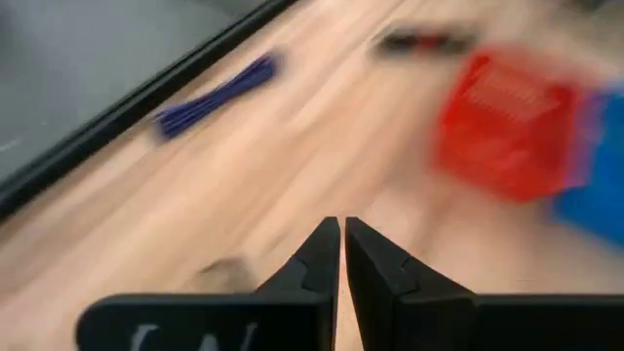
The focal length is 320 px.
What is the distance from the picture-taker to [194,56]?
36.4 centimetres

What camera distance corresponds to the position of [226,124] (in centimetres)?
32.7

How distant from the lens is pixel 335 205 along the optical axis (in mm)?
279

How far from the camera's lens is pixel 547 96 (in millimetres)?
331

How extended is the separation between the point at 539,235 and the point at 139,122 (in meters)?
0.39

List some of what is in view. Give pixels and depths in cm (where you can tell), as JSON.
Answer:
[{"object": "blue cable", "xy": [219, 96]}, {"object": "red basket", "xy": [502, 123], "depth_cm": 32.8}]

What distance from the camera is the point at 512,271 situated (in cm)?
24.9

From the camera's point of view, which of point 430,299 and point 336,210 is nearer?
point 430,299

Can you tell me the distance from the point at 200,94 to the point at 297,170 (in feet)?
0.49

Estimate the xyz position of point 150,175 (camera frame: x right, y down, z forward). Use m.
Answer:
(-0.153, -0.002, 0.293)

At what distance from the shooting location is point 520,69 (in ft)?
1.08

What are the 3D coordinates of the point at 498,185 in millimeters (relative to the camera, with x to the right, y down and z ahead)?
(164, 7, 280)

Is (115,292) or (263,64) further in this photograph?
(263,64)

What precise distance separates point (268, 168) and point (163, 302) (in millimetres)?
266

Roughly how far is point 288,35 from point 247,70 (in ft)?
0.30

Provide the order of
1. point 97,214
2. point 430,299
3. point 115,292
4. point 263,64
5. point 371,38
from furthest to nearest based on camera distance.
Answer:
point 371,38 > point 263,64 > point 97,214 > point 115,292 > point 430,299

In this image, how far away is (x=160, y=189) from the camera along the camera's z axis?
0.28 m

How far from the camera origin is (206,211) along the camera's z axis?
27.5cm
